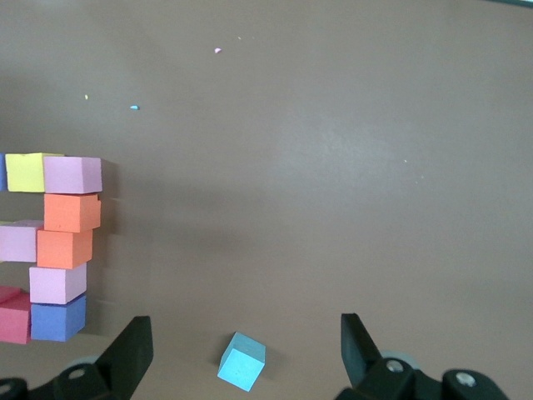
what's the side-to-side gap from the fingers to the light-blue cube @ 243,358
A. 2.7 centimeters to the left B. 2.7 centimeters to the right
A.
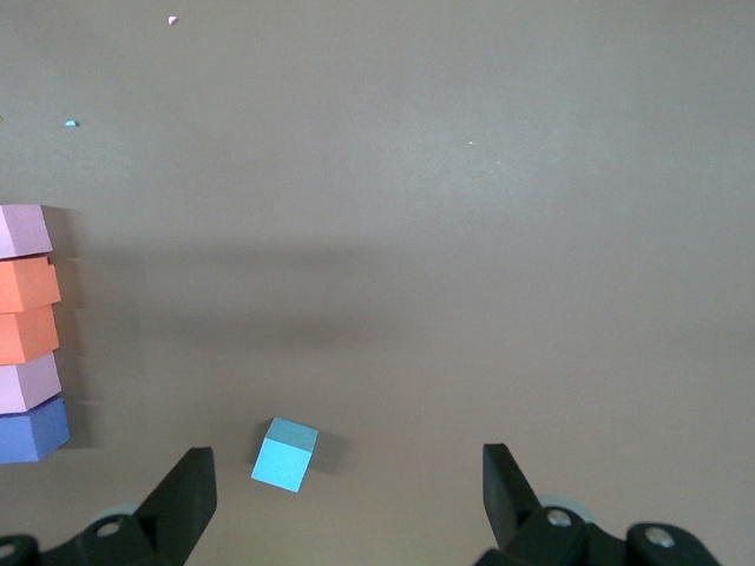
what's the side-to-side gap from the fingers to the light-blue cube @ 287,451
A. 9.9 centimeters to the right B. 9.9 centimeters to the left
B.
